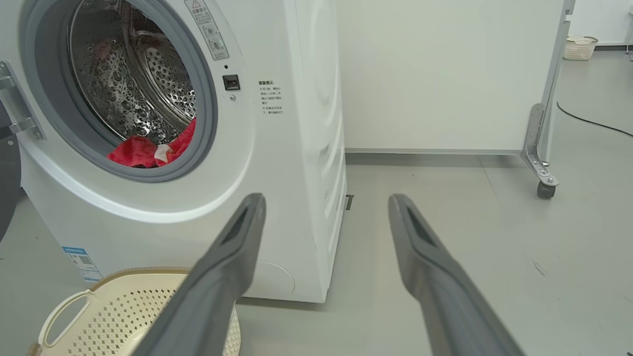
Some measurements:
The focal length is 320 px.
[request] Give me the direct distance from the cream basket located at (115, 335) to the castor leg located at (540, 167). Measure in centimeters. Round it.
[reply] 123 centimeters
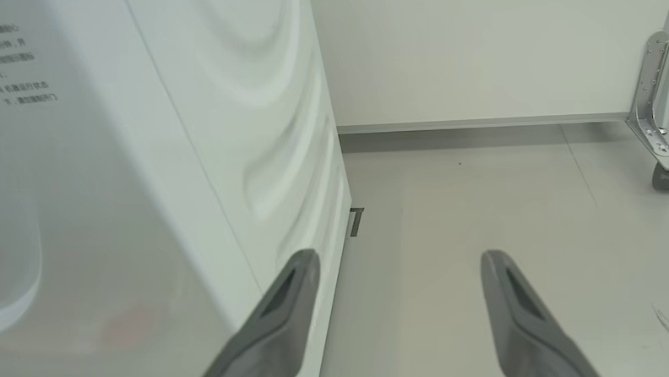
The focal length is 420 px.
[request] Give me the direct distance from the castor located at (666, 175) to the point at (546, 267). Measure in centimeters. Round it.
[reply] 30 centimeters
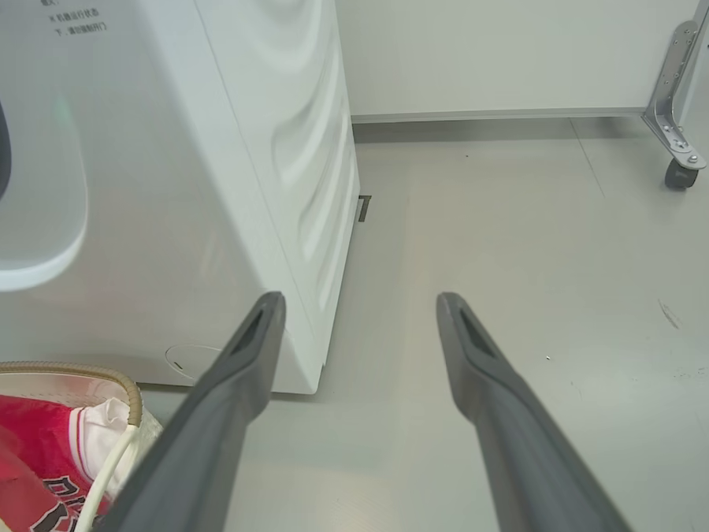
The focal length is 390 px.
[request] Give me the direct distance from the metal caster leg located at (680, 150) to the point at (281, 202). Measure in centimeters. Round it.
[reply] 76 centimeters
